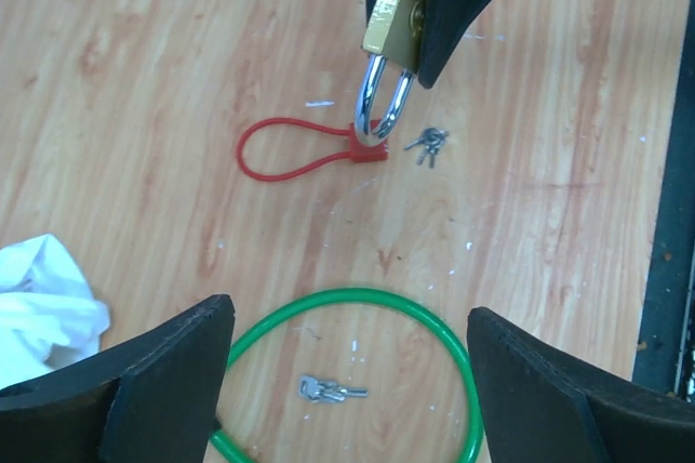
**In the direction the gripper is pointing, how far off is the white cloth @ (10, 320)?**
10.4 cm.

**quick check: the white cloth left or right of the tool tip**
Left.

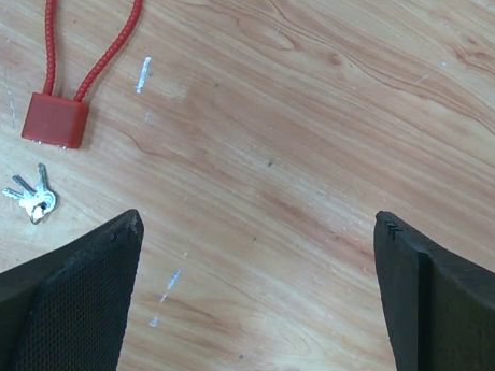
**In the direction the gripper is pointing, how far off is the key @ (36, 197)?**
9.9 cm.

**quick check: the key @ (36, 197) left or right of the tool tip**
Left.

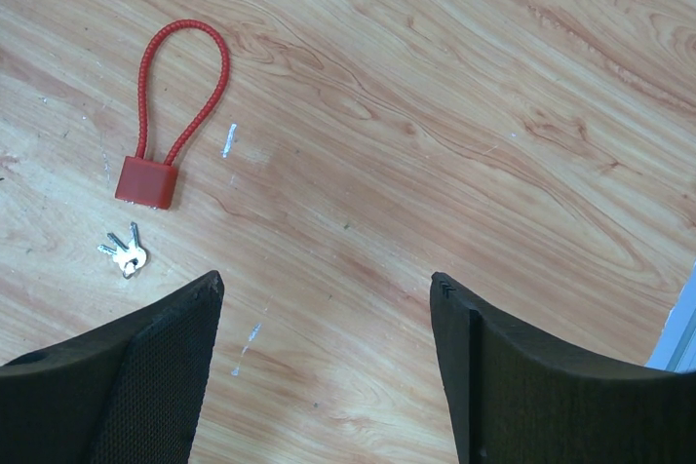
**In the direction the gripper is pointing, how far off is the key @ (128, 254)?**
9.8 cm.

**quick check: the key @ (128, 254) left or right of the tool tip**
Left.

